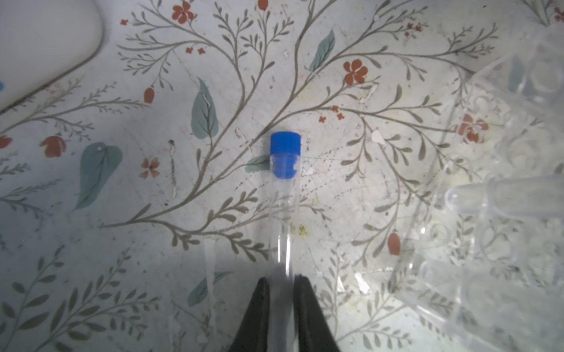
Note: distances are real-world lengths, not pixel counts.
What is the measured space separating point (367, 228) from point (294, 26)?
0.388 ft

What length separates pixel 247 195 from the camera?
0.344ft

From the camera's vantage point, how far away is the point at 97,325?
0.092m

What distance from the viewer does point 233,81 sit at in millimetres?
113

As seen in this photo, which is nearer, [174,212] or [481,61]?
[174,212]

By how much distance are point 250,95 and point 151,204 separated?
7.5 cm

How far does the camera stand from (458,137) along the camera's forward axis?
115 mm

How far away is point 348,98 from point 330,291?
0.099 m

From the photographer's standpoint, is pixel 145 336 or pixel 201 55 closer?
pixel 145 336

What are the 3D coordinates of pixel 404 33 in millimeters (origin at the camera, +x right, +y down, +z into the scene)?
(77, -84, 124)

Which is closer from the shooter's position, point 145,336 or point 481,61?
point 145,336

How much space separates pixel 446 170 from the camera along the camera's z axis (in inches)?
4.44

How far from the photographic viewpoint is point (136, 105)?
4.23 inches

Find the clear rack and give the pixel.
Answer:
[503,182]

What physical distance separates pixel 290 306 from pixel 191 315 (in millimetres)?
48

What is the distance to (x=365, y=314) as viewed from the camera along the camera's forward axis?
101 mm

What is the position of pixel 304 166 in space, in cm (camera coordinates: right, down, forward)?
(1.2, -0.5, 10.9)

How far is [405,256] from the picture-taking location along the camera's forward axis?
0.106 metres
